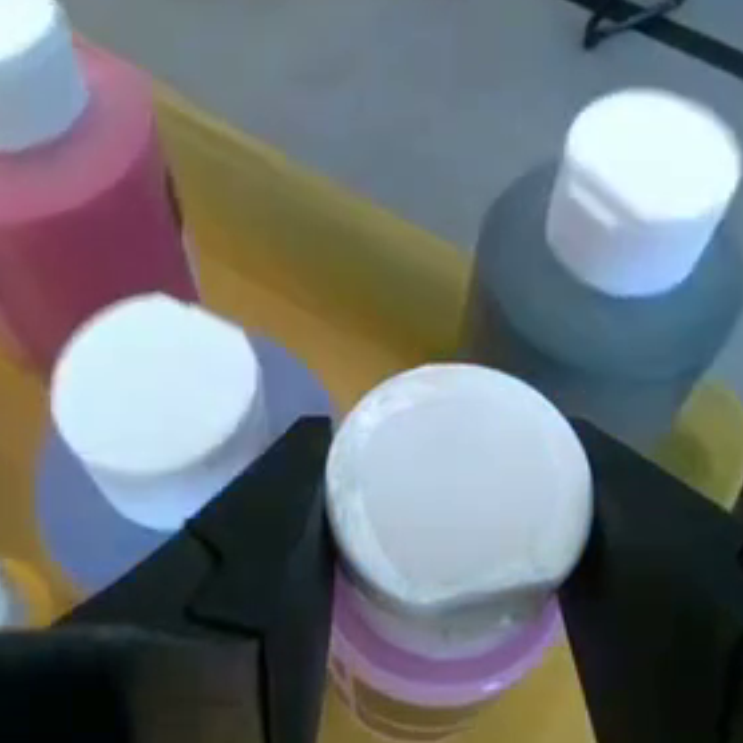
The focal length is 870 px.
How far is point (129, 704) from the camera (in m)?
0.035
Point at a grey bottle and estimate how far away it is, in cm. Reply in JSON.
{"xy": [605, 298], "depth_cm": 14.7}
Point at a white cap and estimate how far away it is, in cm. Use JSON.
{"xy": [648, 180], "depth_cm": 13.4}
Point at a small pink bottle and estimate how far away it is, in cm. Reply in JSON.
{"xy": [41, 172], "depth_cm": 16.4}
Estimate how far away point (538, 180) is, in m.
0.164
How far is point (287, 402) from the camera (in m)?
0.139
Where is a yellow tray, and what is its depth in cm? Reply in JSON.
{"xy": [327, 273], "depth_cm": 29.2}
